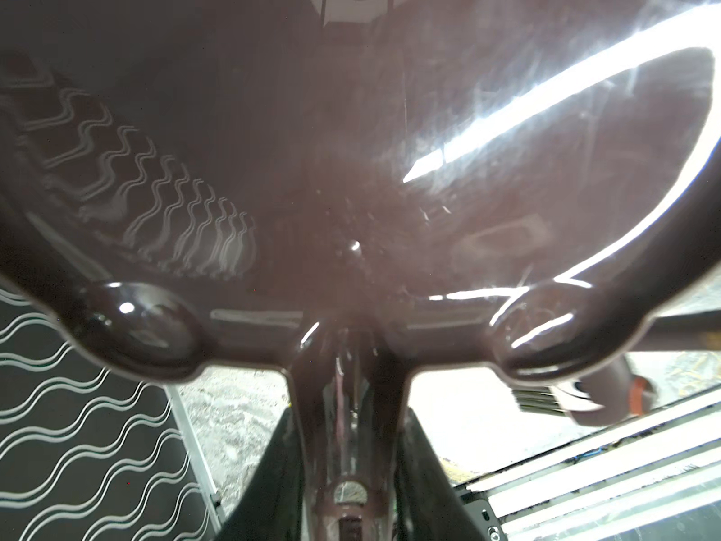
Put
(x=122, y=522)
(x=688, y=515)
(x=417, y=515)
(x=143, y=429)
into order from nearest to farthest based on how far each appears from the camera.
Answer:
(x=417, y=515), (x=688, y=515), (x=122, y=522), (x=143, y=429)

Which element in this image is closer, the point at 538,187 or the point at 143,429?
the point at 538,187

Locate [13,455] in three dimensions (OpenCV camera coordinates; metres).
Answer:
(-0.360, 0.178, 0.313)

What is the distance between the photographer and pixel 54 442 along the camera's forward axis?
1.138ft

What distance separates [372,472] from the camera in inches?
2.63

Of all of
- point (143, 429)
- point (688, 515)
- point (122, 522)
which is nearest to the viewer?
point (688, 515)

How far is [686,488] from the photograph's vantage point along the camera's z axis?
0.325 m

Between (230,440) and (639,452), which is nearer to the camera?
(639,452)

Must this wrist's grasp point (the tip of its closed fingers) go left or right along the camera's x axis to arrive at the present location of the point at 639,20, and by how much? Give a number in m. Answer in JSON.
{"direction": "right", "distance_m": 0.046}

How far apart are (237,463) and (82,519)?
16.3cm

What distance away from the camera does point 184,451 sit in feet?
1.584

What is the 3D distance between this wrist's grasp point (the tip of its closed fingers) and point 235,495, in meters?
0.447

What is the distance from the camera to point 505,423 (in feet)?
1.184

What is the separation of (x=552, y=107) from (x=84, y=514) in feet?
1.754

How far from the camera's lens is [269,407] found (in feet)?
1.370

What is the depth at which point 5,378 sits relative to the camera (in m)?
0.330

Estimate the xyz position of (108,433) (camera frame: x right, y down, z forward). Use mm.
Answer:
(-332, 200, 400)

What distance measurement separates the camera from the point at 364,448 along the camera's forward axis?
6.7cm

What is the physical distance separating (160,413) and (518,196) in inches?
22.92

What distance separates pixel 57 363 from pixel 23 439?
8.4 cm

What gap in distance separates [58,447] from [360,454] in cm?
46.9

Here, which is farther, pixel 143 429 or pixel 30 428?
pixel 143 429

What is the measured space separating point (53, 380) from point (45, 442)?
6.5 centimetres

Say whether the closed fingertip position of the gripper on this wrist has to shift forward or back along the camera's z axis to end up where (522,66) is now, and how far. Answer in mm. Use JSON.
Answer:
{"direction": "back", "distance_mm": 46}

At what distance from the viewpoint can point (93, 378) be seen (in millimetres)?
409

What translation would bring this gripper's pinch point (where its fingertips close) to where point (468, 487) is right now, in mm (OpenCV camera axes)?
(130, 191, 274)

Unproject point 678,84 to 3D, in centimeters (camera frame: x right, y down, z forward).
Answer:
(5.3, -2.9, 5.0)
